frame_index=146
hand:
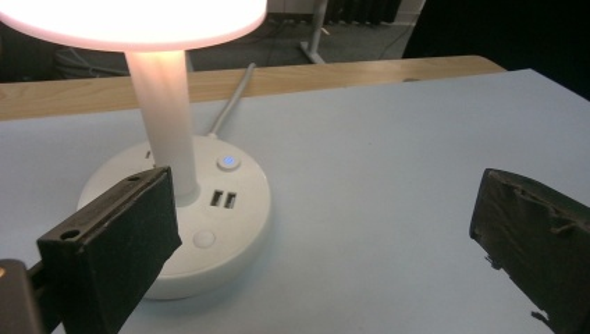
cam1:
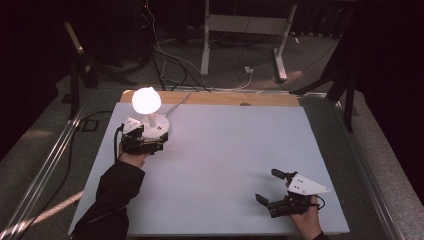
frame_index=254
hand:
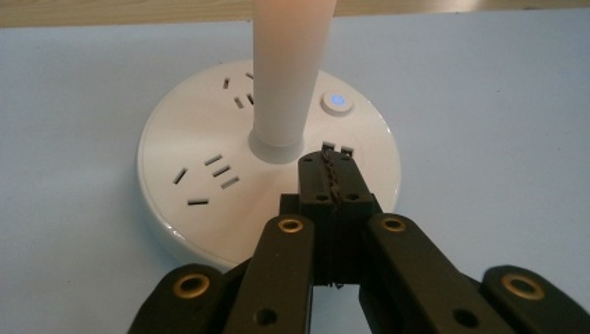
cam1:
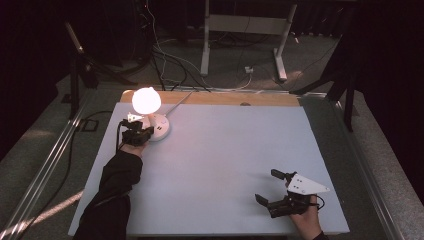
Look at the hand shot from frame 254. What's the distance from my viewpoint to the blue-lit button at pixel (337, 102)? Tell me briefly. About 14.7 cm.
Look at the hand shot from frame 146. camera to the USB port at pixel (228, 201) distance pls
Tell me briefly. About 19.2 cm from the camera.
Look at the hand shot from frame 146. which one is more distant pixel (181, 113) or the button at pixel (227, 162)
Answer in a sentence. That's the button at pixel (227, 162).
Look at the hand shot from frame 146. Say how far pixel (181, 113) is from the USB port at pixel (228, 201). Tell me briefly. Straight line: 7.0 cm.
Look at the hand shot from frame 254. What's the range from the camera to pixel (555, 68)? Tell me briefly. Looks like 24.9 cm.
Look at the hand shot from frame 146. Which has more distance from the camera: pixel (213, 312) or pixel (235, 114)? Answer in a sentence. Pixel (235, 114) is deeper.
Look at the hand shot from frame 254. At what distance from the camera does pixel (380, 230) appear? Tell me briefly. 7.0 cm, roughly.
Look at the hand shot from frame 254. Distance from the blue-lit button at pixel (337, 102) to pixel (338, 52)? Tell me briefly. About 9.3 cm.
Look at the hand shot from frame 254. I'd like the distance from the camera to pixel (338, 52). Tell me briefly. Close to 22.3 cm.
